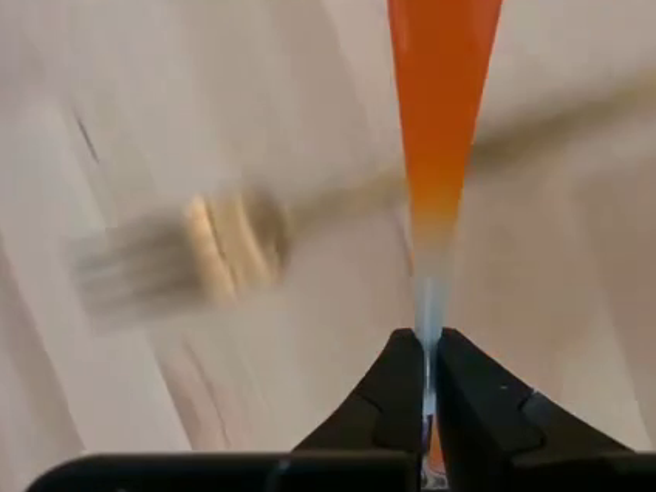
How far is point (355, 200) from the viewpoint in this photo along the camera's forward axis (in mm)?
144

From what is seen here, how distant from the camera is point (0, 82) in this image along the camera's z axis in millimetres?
176

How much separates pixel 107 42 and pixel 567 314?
158mm

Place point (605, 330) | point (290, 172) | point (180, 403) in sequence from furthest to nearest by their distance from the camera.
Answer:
point (180, 403) → point (290, 172) → point (605, 330)

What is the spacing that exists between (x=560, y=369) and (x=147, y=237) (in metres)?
0.131

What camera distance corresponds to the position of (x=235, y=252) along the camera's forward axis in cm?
15.7

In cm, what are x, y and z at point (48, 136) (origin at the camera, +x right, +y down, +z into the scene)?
(-8.9, -3.5, 17.3)

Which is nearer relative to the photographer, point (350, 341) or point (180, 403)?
point (350, 341)

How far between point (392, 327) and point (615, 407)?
6.6 cm

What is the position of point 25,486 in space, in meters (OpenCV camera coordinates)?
(-0.113, 0.091, 0.197)

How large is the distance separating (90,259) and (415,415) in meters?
0.142

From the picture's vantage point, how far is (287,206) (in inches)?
5.91

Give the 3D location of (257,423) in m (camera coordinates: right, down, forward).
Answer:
(-0.022, 0.057, 0.163)

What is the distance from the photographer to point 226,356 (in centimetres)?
16.3

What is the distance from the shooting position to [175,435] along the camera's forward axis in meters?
0.173

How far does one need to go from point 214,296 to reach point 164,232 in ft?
0.083

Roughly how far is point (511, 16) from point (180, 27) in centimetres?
9.4

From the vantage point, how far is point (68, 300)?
180 millimetres

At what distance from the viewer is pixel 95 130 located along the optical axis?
16.7cm

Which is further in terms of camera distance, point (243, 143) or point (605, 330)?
point (243, 143)

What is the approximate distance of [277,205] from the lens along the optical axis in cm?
15.1

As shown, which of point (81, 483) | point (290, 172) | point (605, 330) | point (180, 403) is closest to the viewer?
point (81, 483)
